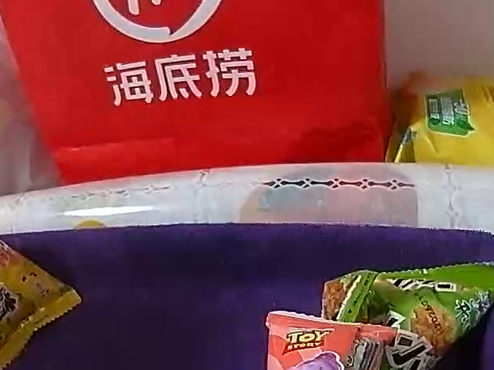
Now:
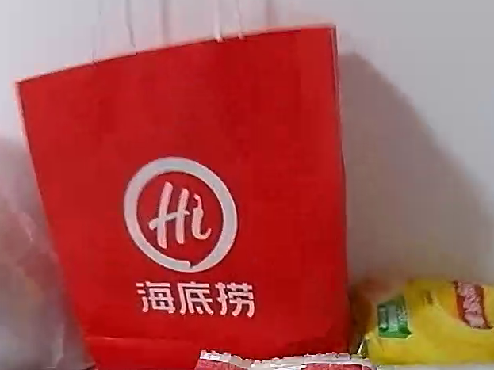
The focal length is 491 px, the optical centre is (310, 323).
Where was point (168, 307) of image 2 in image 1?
[145, 95]
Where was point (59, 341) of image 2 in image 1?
[26, 166]
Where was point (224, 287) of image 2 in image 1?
[214, 58]
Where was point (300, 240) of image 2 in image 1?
out of view
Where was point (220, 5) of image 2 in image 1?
out of view
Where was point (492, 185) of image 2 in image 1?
out of view
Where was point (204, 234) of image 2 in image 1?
out of view
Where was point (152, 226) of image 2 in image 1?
out of view
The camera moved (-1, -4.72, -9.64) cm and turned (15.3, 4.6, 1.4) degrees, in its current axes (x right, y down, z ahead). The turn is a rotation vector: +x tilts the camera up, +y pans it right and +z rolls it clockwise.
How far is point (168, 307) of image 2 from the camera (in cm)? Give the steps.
Match in image 1: (145, 95)
Lens distortion: too large to triangulate
Depth ≈ 36.0 cm
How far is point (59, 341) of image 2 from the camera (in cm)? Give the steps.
Match in image 1: (26, 166)
Lens distortion: too large to triangulate
Depth ≈ 40.4 cm
